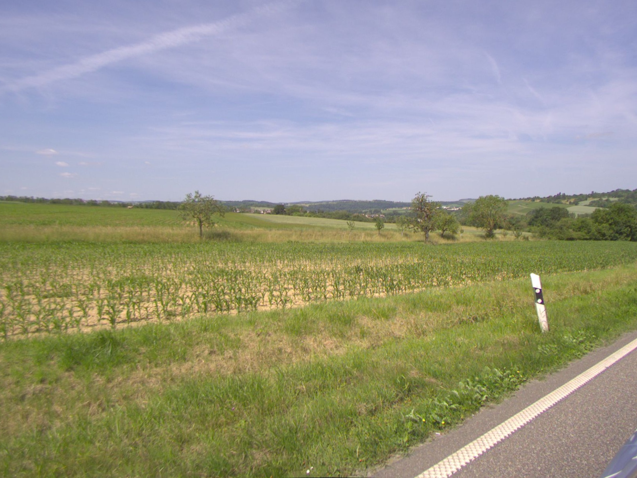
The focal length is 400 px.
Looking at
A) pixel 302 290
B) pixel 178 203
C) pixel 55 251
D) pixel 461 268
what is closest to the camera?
pixel 302 290

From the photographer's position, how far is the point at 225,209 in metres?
40.3

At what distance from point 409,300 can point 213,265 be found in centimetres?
958

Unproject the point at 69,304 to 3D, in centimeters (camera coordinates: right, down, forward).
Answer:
(-544, 138, 888)

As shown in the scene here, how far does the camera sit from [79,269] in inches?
570

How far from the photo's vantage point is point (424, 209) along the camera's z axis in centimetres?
5055

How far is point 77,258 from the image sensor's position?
667 inches

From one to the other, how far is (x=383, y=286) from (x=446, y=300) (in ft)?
9.98

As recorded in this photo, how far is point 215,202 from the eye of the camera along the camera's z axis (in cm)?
3831

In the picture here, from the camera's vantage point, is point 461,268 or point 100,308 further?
point 461,268

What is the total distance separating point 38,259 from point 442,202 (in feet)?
146

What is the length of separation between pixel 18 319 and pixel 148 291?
2856 millimetres

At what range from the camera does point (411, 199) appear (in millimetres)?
51478

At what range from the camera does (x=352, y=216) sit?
59202 mm

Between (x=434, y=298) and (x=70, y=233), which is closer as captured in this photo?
(x=434, y=298)

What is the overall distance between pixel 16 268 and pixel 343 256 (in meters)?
15.0

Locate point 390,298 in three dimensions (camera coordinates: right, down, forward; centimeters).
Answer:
(180, 142, 976)

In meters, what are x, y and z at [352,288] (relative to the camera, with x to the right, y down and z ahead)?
(0.96, 1.32, 10.86)

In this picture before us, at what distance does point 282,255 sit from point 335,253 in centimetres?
392

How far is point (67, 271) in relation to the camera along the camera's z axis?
14.8 metres

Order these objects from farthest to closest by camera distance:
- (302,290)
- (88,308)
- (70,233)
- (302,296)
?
(70,233)
(302,290)
(302,296)
(88,308)

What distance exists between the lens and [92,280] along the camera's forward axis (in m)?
11.4

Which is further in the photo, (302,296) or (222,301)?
(302,296)
